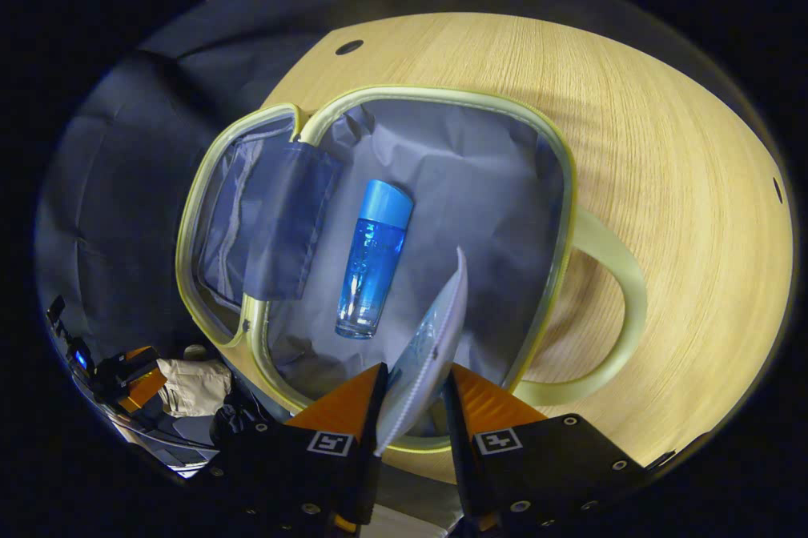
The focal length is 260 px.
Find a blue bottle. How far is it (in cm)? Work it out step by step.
Location: (384, 214)
Endpoints: (349, 255), (395, 267)
Span in pixels = √((395 - 349)² + (267 - 255)²) = 48 px
Physical span ≈ 4.0 cm
Distance = focal length × physical span / span in pixels = 260 × 4.0 / 48 = 21.7 cm
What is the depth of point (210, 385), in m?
0.567
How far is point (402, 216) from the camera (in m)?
0.215
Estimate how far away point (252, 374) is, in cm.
29.9
